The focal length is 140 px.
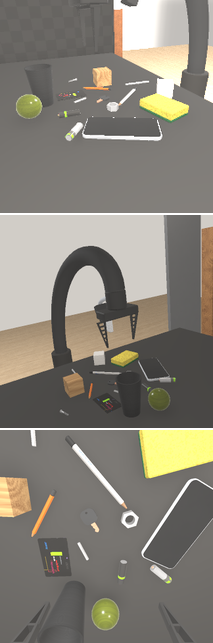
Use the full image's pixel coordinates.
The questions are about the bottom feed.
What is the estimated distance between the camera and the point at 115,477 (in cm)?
21.7

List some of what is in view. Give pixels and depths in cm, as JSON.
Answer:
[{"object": "nut", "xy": [132, 523], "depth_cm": 23.6}, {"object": "ball", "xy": [105, 614], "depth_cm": 26.1}, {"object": "battery", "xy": [161, 573], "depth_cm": 27.0}, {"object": "card", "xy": [55, 557], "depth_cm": 26.7}, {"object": "pencil", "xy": [94, 471], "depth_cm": 20.5}, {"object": "cup", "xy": [65, 617], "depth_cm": 20.3}]

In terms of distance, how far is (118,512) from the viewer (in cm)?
23.7

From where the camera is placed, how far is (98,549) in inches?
10.36

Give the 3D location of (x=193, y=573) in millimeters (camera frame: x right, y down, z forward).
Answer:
(185, 79, 289)

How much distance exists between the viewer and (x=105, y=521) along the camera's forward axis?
0.242m

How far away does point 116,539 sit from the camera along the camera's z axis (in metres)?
0.256

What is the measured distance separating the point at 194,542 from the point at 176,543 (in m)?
0.040

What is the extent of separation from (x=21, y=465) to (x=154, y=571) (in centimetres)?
29.1

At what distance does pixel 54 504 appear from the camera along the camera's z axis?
230mm

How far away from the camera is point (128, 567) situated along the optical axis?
28.0 cm

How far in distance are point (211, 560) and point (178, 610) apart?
14.4cm

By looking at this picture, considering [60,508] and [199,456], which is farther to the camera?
[60,508]

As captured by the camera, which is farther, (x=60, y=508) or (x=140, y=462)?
(x=60, y=508)

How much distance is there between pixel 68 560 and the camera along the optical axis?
0.884ft

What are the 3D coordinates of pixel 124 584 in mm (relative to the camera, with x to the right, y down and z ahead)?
(39, 104, 296)

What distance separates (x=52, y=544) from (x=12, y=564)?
9.6 centimetres

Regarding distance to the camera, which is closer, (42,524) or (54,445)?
(54,445)
